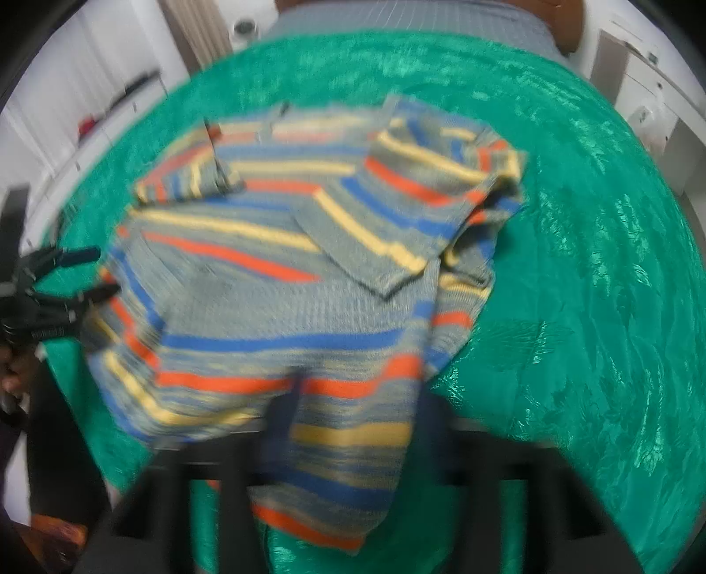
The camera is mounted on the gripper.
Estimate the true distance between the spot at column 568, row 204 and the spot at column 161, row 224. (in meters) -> 0.333
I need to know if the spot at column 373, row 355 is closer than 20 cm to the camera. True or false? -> true
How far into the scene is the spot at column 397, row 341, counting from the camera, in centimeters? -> 12.0
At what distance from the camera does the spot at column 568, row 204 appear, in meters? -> 0.145
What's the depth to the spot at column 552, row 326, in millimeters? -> 116
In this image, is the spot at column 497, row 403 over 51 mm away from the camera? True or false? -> true
